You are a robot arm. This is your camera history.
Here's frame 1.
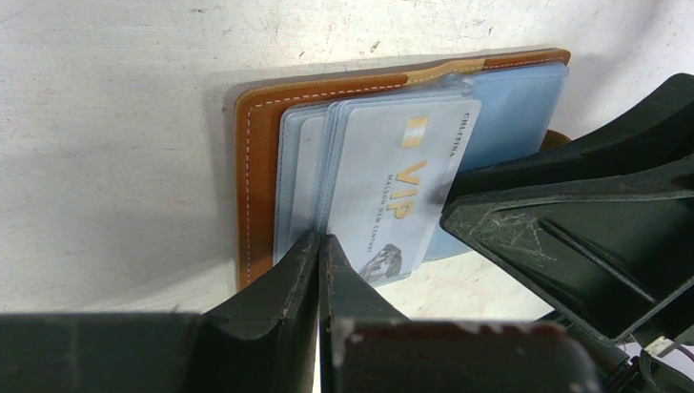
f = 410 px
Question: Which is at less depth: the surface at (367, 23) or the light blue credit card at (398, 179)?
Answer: the surface at (367, 23)

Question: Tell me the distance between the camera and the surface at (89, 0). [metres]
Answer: 0.084m

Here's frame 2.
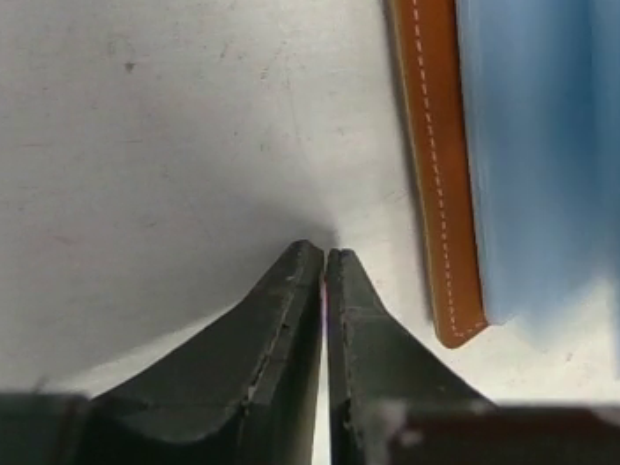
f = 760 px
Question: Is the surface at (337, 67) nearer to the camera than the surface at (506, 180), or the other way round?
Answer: the surface at (337, 67)

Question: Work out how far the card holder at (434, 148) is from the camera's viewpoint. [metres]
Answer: 0.147m

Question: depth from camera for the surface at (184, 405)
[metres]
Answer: 0.075m

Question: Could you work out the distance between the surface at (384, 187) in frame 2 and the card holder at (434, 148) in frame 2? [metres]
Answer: 0.013m

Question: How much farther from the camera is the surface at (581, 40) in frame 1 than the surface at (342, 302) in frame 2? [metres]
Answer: 0.085m

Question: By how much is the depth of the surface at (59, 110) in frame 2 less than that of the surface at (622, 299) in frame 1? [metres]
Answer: 0.047m

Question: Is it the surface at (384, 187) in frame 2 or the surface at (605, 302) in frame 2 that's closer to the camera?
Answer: the surface at (384, 187) in frame 2

